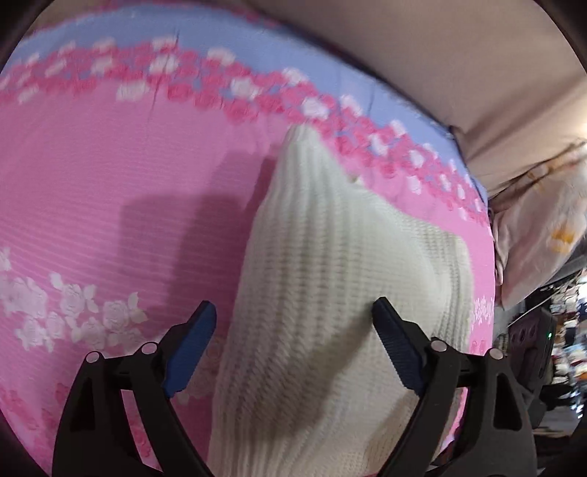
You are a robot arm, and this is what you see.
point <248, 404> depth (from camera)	9 centimetres.
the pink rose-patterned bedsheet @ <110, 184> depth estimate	13 centimetres.
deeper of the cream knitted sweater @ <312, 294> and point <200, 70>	Point <200, 70>.
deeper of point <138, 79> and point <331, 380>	Point <138, 79>.
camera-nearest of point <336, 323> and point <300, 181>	Point <336, 323>.
